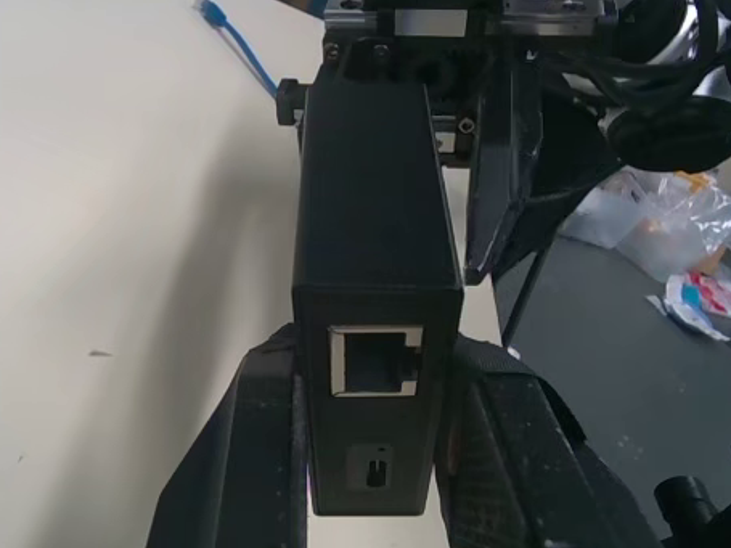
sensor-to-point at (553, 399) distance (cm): 7.7
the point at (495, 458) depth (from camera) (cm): 6.8
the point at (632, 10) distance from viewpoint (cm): 30.6
